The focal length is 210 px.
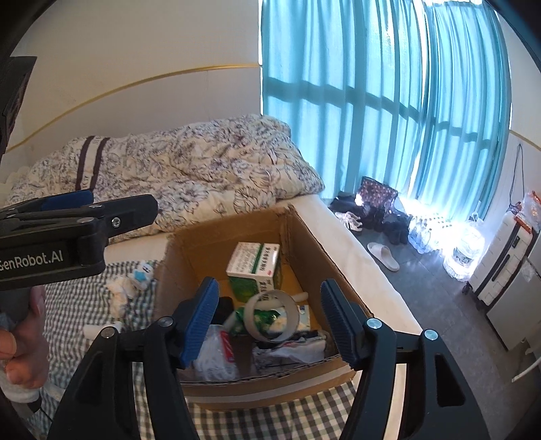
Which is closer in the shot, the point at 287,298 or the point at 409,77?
the point at 287,298

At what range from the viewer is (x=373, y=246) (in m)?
1.388

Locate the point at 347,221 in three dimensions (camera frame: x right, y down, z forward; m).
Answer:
(0.616, -0.046, 1.583)

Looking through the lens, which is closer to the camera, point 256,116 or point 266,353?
point 266,353

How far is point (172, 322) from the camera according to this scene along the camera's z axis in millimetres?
78

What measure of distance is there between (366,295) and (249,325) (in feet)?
0.834

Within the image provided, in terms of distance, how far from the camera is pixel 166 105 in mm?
1004

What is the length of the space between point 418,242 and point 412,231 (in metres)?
0.102

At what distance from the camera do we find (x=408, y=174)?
177.8 centimetres

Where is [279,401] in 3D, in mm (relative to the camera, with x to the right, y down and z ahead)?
(12, 218, 194)

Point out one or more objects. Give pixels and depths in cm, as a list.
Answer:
- floor (417, 279): 115.5 cm

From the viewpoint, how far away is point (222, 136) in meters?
0.755

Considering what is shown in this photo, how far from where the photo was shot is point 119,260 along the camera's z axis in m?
0.490

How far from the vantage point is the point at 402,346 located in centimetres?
6.6

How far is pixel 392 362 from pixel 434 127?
7.454 feet

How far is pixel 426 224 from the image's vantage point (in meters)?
1.265

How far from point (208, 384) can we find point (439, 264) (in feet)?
5.812

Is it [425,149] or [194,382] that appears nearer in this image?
[194,382]
